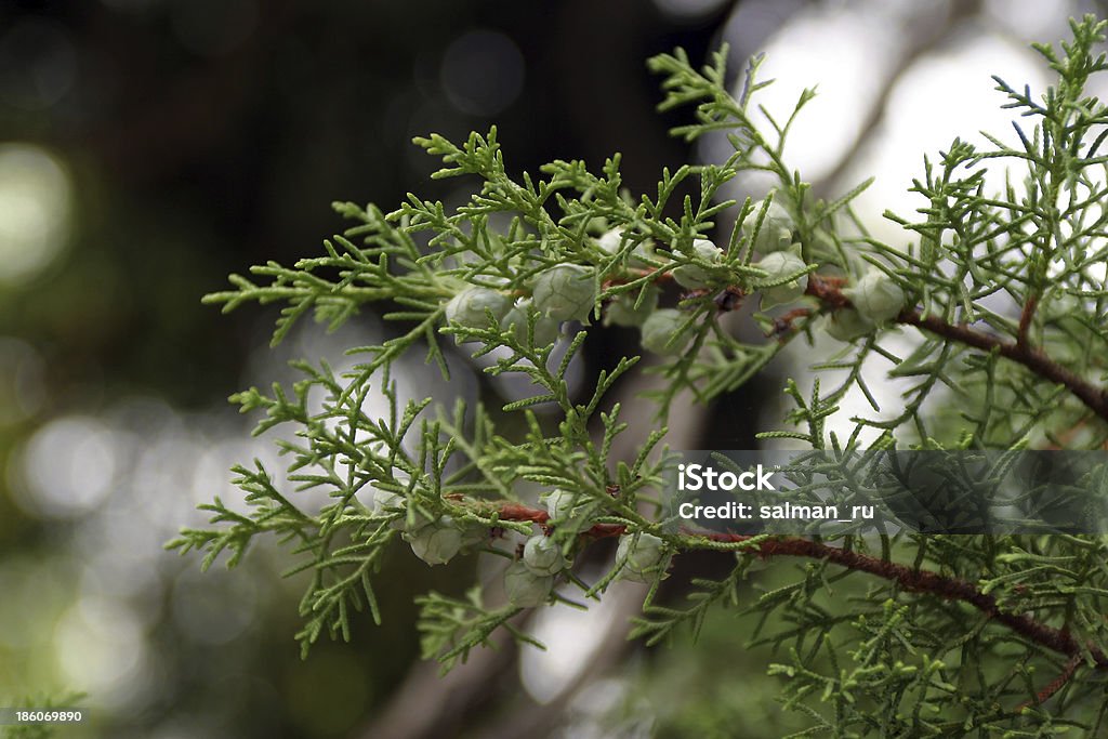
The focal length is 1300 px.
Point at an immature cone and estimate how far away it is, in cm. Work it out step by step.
Pixel: (476, 307)
Edge pixels: (447, 315), (510, 299)
Span in the image = √((510 − 447)² + (315 − 299)²) = 65 px
Physical span ≈ 1.2 cm
Depth = focal length × physical span / span in the image = 1300 × 1.2 / 65 = 24.0 cm
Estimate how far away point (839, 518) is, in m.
0.239
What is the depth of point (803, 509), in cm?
23.9
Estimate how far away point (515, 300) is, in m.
0.244
